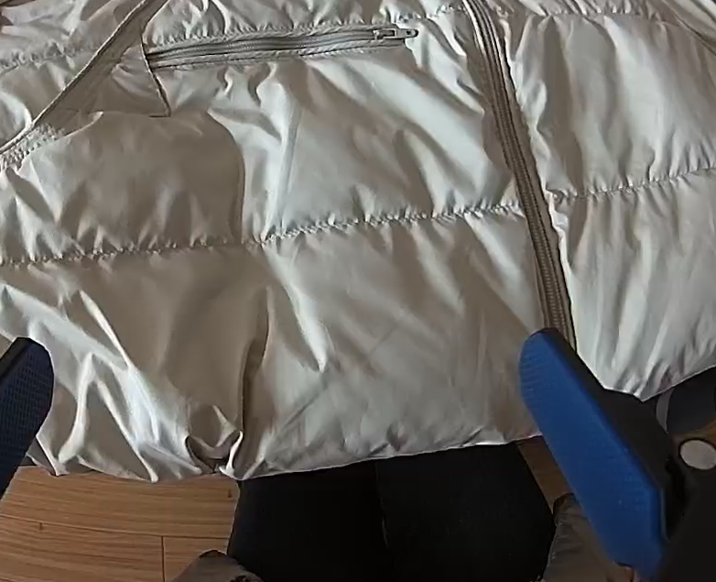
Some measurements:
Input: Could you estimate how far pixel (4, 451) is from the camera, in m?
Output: Approximately 0.082 m.
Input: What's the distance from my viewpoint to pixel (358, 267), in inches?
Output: Approximately 8.1 in.
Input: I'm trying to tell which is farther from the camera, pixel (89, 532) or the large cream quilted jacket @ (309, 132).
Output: Pixel (89, 532) is deeper.
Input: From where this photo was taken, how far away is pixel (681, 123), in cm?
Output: Somewhere near 24.6 cm.
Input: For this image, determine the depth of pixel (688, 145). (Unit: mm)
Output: Roughly 246 mm from the viewpoint.
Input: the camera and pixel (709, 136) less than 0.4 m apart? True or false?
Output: true
